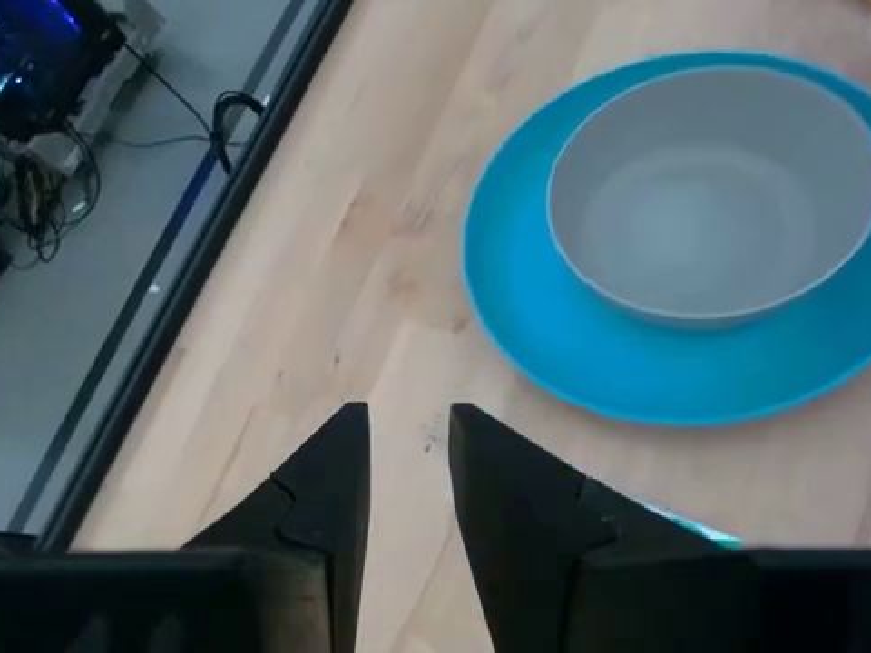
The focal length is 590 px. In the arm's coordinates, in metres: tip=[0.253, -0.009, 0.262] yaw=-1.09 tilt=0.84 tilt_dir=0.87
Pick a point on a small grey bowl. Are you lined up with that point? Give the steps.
Small grey bowl: pixel (719, 182)
Going straight down, the gripper lands at: (560, 536)
Gap right in the picture: about 0.123 m
Gap up in the picture: about 0.204 m
Picture right, in the arm's axes = (cos(yaw), sin(yaw)) = (cos(-1.09), sin(-1.09)) = (0.462, -0.887)
Picture up, in the arm's axes = (-sin(yaw), cos(yaw)) = (0.887, 0.462)
Move = gap right * picture right + gap up * picture up = 0.123 * (0.462, -0.887) + 0.204 * (0.887, 0.462) = (0.238, -0.015) m
Target = tip + move = (0.253, -0.009) + (0.238, -0.015) = (0.491, -0.024) m
Length of the move = sqrt(0.238^2 + (-0.015)^2) = 0.238 m
Lined up (within 0.02 m)? 0.238 >= 0.02, so no
